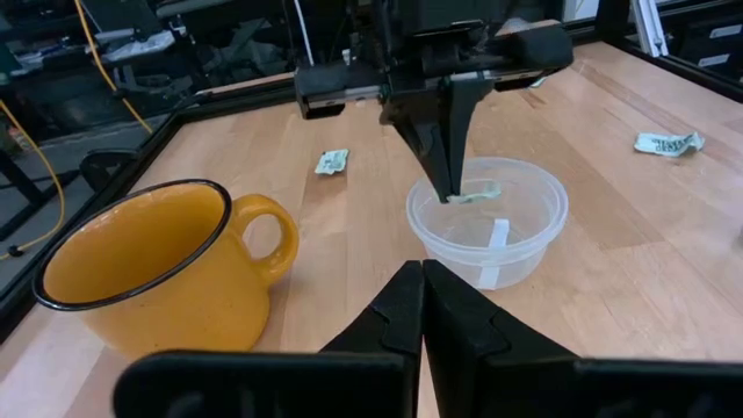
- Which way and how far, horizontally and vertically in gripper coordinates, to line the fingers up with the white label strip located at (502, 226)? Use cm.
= 9.4 to the right / 6.1 down
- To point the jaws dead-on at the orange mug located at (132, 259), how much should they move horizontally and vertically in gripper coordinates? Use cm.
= 18.2 to the left / 6.6 down
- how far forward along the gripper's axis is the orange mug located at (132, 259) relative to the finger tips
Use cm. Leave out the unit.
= 14.0
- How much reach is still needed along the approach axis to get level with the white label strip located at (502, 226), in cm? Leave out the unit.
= 19.0
